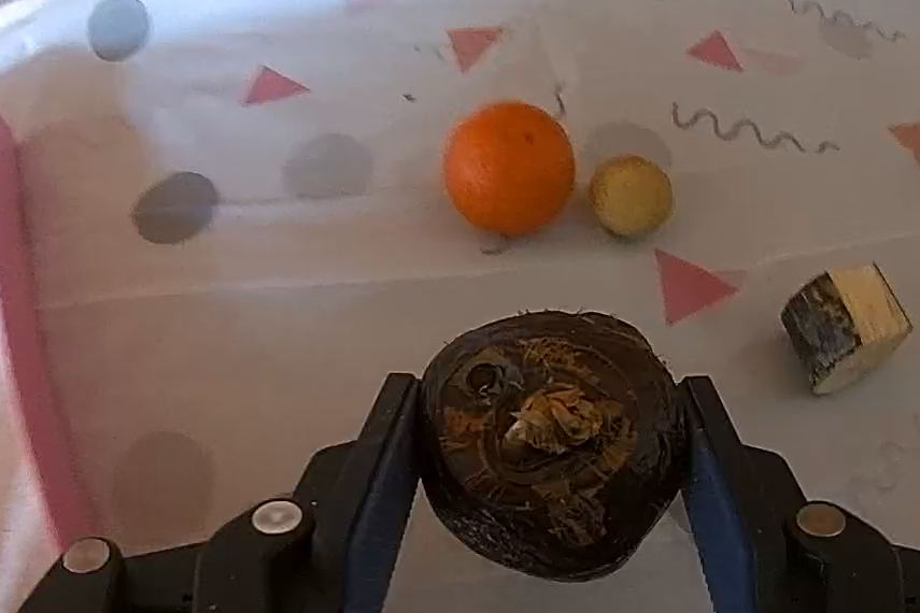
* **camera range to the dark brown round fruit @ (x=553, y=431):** 4 in
